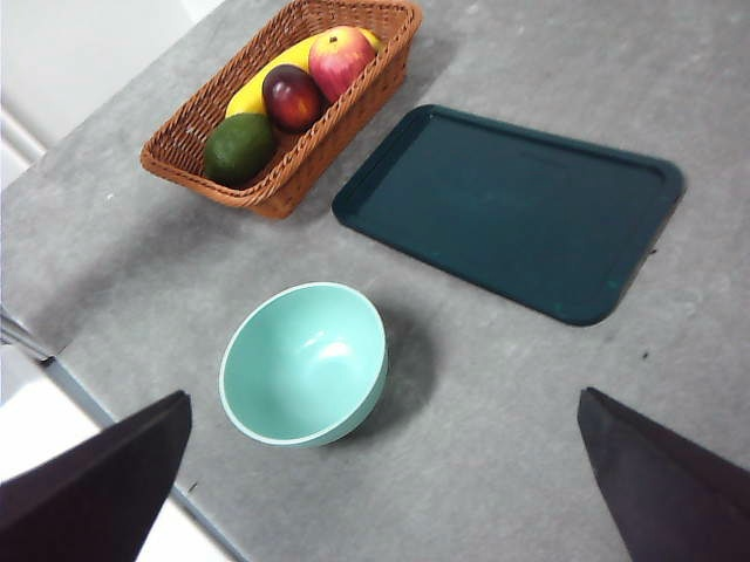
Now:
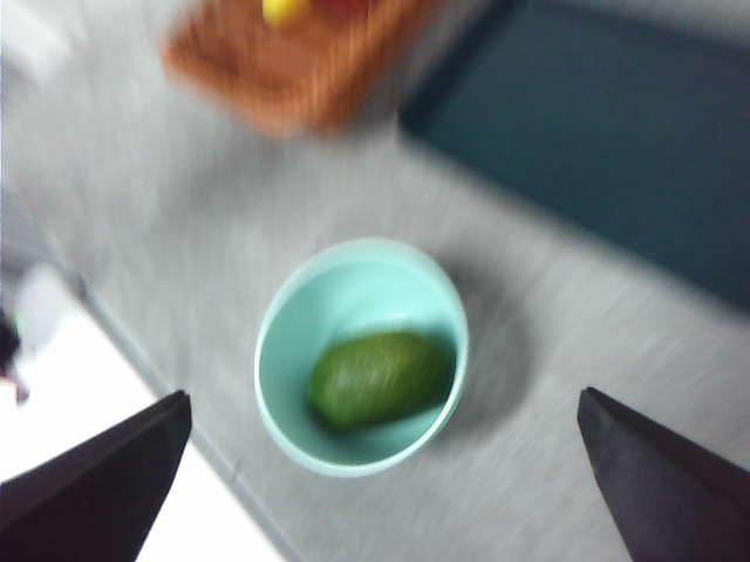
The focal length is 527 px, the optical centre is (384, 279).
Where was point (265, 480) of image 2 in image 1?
[217, 493]
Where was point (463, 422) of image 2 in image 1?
[384, 422]
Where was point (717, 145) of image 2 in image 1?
[551, 217]
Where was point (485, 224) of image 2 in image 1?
[397, 278]
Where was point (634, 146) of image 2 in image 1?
[498, 220]
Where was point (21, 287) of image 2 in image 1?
out of view
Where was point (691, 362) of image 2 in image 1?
[543, 359]
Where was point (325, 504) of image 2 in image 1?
[270, 504]
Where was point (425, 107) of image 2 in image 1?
[352, 200]
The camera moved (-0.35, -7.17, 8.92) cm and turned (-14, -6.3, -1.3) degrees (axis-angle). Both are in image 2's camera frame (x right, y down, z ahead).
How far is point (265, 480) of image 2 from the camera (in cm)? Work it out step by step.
Match in image 1: (217, 493)
Lens distortion: small
Without the rotation = (217, 493) rotated by (14, 6.3, 1.3) degrees = (284, 347)
Parallax in y = 347 - 480 = -133 px
Pixels from centre = 347 - 279 = 68 px
Depth = (focal length * move down - pixels from centre * move ahead) / parallax = (527 * (-7.17) - 68 * 8.92) / (-133) = (-3778.59 - 606.56) / (-133) = -4385.15 / (-133) = 33.0 cm
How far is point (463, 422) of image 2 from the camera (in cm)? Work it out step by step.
Match in image 1: (384, 422)
Lens distortion: small
Without the rotation = (384, 422) rotated by (14, 6.3, 1.3) degrees = (440, 291)
Parallax in y = 291 - 422 = -131 px
Pixels from centre = 291 - 279 = 12 px
Depth = (focal length * move down - pixels from centre * move ahead) / parallax = (527 * (-7.17) - 12 * 8.92) / (-131) = (-3778.59 - 107.04) / (-131) = -3885.63 / (-131) = 29.7 cm
